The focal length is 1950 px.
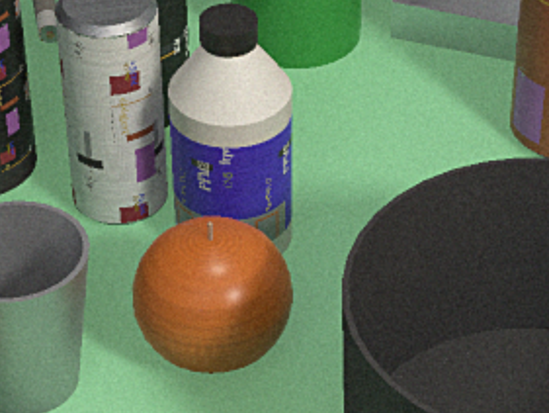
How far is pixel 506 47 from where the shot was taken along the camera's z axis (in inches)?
47.92

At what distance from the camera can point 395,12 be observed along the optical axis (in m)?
1.230

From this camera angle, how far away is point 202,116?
1.010 m

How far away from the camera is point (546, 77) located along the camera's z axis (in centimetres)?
110.5

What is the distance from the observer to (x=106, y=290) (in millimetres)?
1060

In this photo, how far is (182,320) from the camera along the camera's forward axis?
964 millimetres

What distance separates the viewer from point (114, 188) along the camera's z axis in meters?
1.080

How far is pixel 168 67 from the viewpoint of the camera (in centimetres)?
113.7

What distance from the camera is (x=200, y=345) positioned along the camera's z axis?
968 mm
